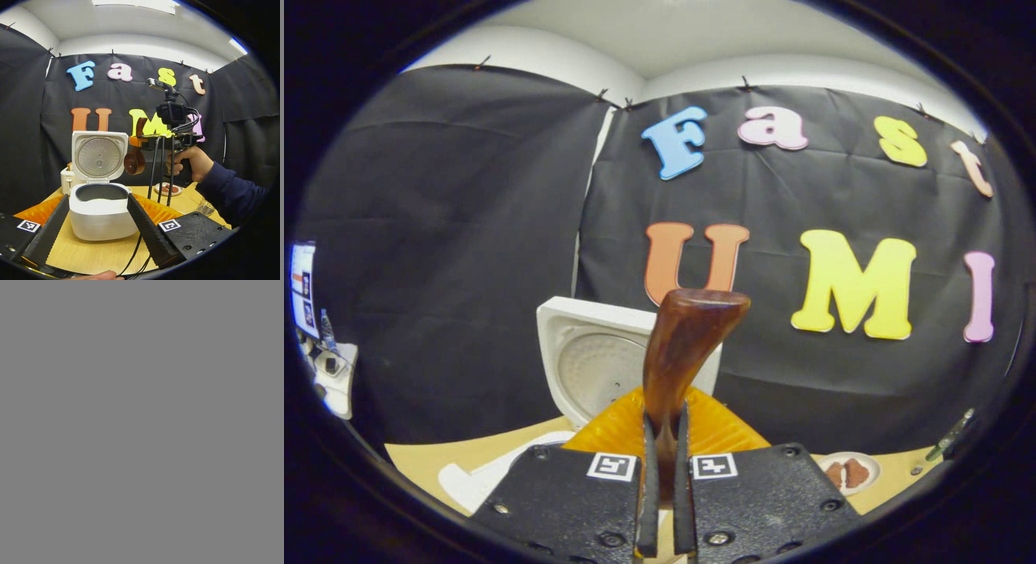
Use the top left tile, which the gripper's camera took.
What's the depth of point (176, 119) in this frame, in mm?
259 millimetres
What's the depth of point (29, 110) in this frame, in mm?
594 millimetres
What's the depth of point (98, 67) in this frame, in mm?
882 millimetres
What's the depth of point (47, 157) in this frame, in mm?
740 millimetres
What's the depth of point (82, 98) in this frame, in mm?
852 millimetres
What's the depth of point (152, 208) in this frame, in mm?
112 millimetres
